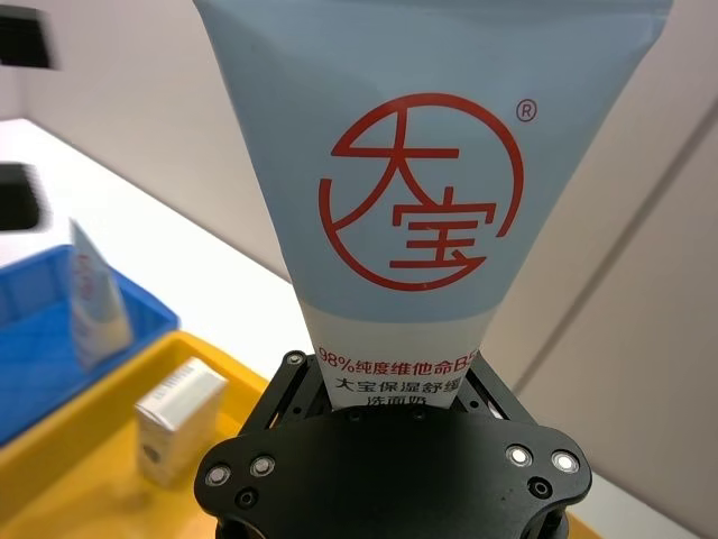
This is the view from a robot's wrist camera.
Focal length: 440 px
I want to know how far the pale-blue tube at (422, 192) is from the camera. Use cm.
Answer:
7.5 cm
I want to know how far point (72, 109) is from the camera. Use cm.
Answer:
73.4 cm
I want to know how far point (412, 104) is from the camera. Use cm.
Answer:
6.7 cm
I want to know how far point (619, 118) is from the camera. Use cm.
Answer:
35.3 cm
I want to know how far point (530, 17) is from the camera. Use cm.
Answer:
6.3 cm
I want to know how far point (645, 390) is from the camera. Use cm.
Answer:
42.5 cm
